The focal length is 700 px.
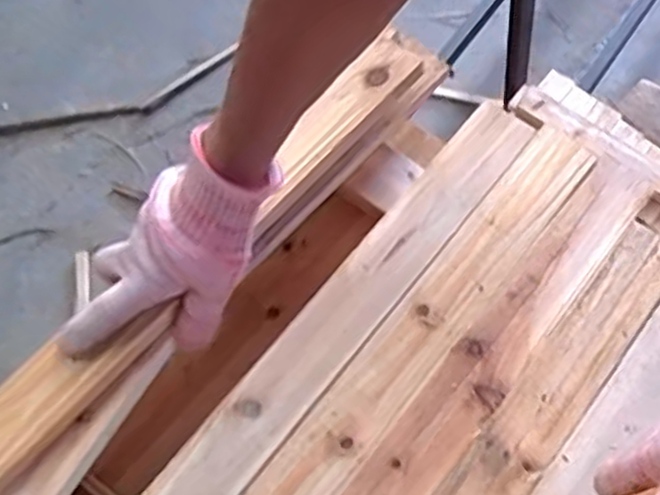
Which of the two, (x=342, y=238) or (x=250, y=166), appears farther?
(x=342, y=238)

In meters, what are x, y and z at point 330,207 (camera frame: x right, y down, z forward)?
(0.003, -0.033, 0.609)

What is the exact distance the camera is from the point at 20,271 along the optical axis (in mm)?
2020

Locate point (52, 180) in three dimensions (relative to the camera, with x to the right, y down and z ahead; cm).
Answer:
(-76.1, -17.9, 214.7)

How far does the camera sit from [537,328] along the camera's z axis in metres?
0.500

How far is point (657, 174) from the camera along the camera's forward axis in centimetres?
114.7

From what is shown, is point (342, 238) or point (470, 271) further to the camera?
point (342, 238)

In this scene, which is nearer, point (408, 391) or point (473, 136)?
point (408, 391)

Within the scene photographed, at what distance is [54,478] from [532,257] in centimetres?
37.1

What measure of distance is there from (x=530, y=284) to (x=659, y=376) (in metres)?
0.116

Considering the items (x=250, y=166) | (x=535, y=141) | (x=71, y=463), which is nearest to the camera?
(x=250, y=166)

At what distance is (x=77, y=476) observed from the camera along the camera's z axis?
501 mm

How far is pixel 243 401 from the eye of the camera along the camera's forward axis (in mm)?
503

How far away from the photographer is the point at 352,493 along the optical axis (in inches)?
18.44

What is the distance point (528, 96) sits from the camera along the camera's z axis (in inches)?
47.71

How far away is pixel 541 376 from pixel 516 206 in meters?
0.137

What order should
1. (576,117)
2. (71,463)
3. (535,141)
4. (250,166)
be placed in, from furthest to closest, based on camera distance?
1. (576,117)
2. (535,141)
3. (71,463)
4. (250,166)

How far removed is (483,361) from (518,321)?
0.042m

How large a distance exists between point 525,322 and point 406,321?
88 mm

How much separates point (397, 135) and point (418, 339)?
0.687ft

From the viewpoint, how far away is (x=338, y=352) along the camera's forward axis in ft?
1.672

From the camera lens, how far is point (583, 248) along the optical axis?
1.715 ft

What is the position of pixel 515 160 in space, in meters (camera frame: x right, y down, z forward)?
(0.149, -0.069, 0.555)
